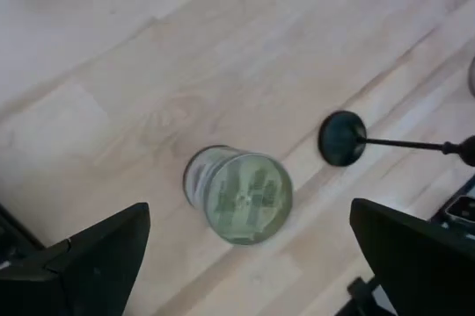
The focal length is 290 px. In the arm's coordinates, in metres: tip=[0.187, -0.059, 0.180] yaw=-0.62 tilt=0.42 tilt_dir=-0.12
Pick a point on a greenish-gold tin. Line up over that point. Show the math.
Greenish-gold tin: at (241, 193)
Going straight down, the gripper lands at: (162, 153)
Offset right in the picture ≈ 0.042 m
Offset up in the picture ≈ -0.023 m
Picture right, in the arm's axes = (cos(yaw), sin(yaw)) = (cos(-0.62), sin(-0.62)) = (0.814, -0.581)
Picture up, in the arm's axes = (-sin(yaw), cos(yaw)) = (0.581, 0.814)
Move = offset right · picture right + offset up · picture up = 0.042 · (0.814, -0.581) + (-0.023) · (0.581, 0.814) = (0.021, -0.043) m
New position = tip + move = (0.187, -0.059) + (0.021, -0.043) = (0.208, -0.102) m
Distance to move = √(0.021² + (-0.043)²) = 0.048 m
Lined up before the move (within 0.02 m)? 0.048 ≥ 0.02, so no
